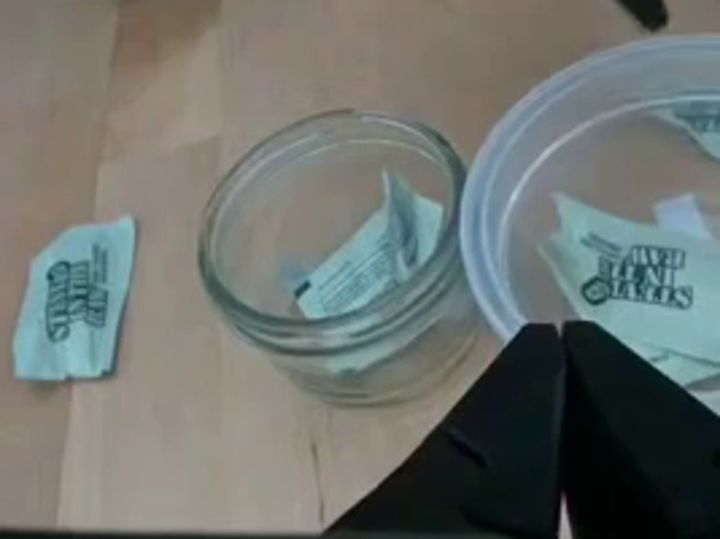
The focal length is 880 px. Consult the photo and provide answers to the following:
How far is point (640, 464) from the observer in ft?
0.235

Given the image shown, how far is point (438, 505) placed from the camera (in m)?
0.065

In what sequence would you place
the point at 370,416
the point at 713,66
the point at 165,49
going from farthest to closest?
the point at 165,49 > the point at 370,416 > the point at 713,66

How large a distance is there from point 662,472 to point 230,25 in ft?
1.070

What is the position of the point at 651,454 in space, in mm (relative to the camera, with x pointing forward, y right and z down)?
(72, 25, 16)

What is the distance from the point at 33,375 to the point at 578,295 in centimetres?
16.5

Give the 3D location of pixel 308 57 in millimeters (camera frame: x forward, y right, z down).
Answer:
(338, -19, -82)

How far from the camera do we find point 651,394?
0.084 m

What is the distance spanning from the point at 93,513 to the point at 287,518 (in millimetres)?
57

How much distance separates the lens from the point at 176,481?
248mm

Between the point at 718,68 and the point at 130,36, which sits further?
the point at 130,36

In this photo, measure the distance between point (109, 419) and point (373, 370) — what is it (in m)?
0.088

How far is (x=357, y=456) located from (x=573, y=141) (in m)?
0.101

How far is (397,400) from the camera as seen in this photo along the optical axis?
0.793 ft

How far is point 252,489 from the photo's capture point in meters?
0.240

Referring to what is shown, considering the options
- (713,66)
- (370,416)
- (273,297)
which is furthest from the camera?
(273,297)

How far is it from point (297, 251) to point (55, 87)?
0.503ft

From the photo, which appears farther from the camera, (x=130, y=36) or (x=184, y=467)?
(x=130, y=36)

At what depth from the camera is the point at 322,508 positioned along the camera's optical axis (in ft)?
0.757

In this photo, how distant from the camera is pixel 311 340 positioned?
0.693 ft

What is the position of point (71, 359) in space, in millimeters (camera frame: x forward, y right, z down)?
(279, -86, 27)

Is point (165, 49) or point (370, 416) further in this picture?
point (165, 49)

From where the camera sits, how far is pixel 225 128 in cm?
32.8
